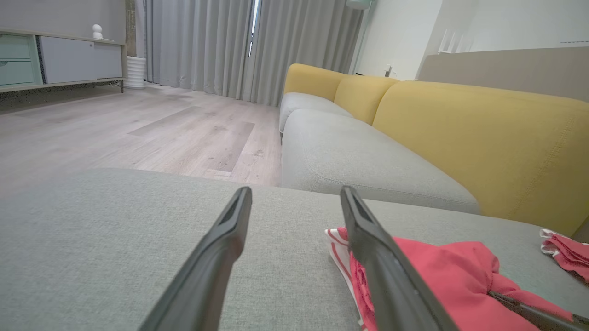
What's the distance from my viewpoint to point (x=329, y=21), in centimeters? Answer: About 311.6 cm from the camera.
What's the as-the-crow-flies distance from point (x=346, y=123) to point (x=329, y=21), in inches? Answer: It's about 106.0 in.
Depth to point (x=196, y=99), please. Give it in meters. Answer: Its depth is about 2.770 m.
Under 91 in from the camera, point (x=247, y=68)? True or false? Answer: False.
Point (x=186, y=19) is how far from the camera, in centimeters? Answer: Looks like 300.1 cm.
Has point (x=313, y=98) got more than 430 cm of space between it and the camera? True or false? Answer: False.
